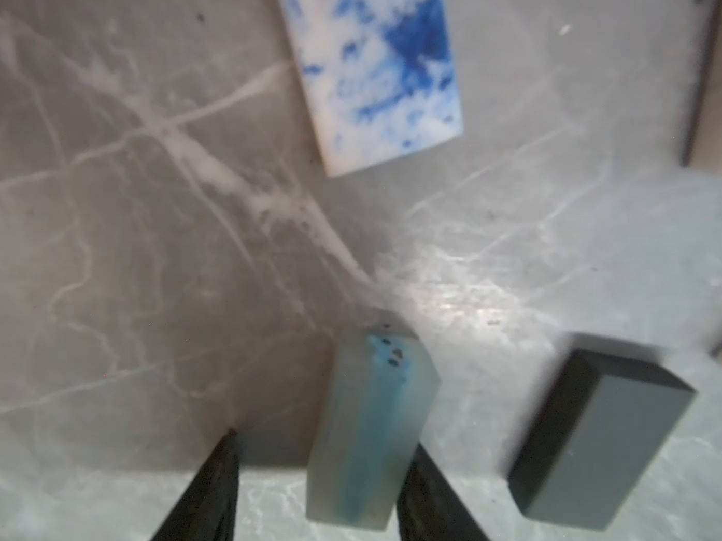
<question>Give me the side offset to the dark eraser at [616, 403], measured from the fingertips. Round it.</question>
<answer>0.07 metres to the right.</answer>
